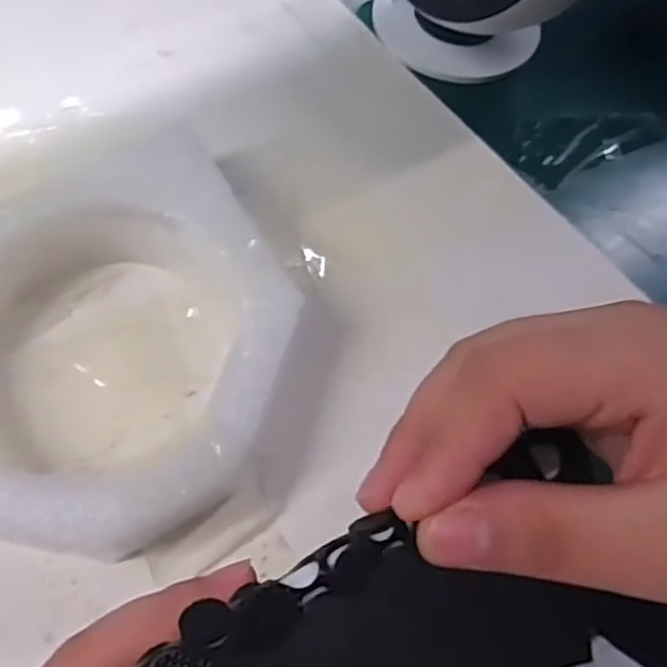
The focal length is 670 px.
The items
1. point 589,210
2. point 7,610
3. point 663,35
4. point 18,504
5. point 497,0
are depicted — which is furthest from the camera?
point 663,35

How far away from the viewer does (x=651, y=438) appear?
0.506 ft

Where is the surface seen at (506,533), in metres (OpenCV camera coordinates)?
(0.036, 0.042, 0.156)

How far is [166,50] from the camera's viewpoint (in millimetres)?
339

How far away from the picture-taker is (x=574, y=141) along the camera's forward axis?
1.141ft

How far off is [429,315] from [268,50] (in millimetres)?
172

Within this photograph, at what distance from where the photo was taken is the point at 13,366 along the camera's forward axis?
0.847ft

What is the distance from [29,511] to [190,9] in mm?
276

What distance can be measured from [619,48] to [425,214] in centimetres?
19.5

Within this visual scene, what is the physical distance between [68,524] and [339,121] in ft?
0.734

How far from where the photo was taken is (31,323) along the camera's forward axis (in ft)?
0.865

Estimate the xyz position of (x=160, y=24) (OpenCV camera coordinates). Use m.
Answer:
(-0.095, -0.170, 0.347)

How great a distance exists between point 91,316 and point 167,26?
177mm

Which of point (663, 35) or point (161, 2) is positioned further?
point (663, 35)

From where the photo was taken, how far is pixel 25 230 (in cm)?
24.6

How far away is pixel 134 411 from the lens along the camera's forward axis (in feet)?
0.862

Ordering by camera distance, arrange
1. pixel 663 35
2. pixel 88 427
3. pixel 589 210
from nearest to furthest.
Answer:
pixel 88 427, pixel 589 210, pixel 663 35

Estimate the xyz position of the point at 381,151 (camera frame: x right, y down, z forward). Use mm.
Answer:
(24, -91, 330)

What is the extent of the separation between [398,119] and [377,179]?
0.040 m

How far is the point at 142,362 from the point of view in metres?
0.270

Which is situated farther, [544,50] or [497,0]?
[544,50]

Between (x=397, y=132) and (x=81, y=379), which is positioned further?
(x=397, y=132)

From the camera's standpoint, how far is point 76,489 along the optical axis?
0.698ft
